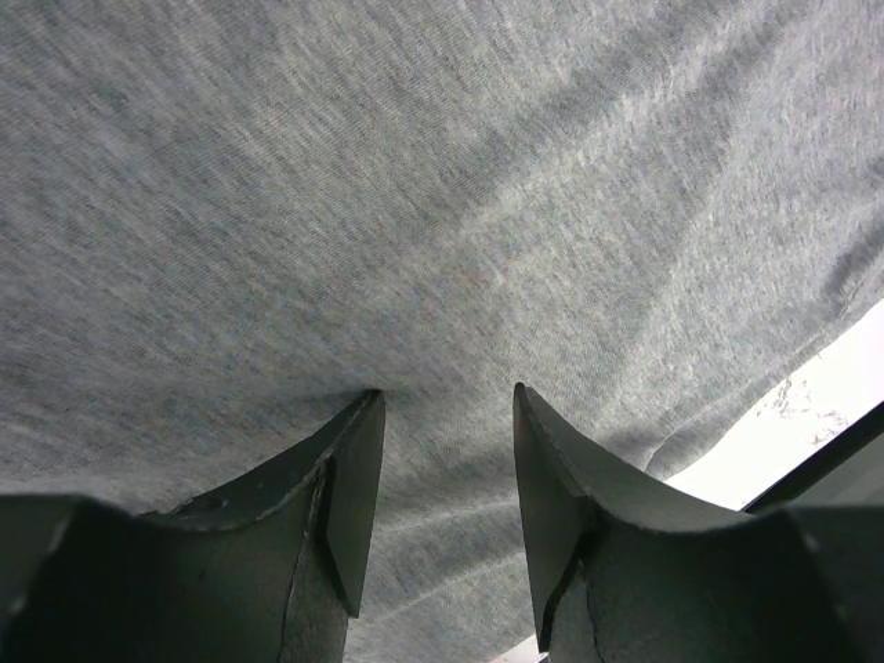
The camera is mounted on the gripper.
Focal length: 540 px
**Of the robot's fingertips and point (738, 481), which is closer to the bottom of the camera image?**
Point (738, 481) is nearer the bottom of the camera image than the robot's fingertips.

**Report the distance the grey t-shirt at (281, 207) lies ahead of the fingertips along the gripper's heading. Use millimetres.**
It's 13 mm.

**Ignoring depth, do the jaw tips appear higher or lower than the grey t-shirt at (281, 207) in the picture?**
The jaw tips are lower in the picture.

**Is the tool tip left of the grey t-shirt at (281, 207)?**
No.

